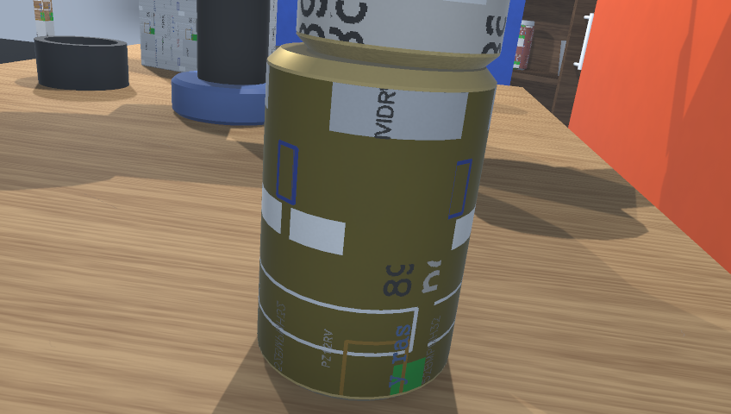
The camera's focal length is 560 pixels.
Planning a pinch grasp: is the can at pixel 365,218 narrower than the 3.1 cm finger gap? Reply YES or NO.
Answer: NO
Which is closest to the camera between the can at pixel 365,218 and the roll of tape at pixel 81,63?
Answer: the can
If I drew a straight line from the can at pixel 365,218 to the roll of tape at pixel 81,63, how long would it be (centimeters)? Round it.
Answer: 56 cm
